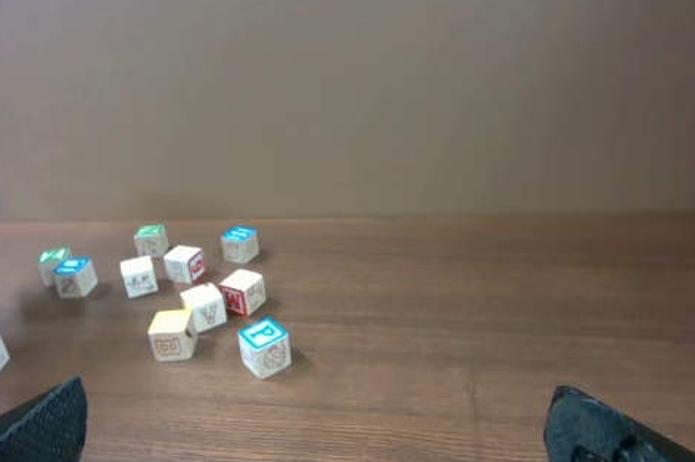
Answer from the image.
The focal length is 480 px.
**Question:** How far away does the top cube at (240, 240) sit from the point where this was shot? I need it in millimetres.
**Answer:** 528 millimeters.

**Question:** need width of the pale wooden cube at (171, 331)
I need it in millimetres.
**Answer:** 37 millimeters.

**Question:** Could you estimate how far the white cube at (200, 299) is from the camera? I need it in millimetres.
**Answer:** 424 millimeters.

